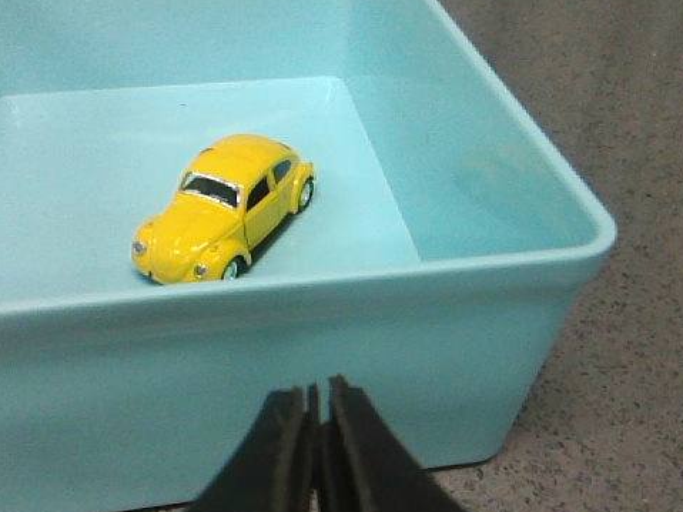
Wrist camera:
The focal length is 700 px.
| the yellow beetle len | 3.5 inches |
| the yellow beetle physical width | 1.7 inches |
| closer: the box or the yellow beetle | the box |
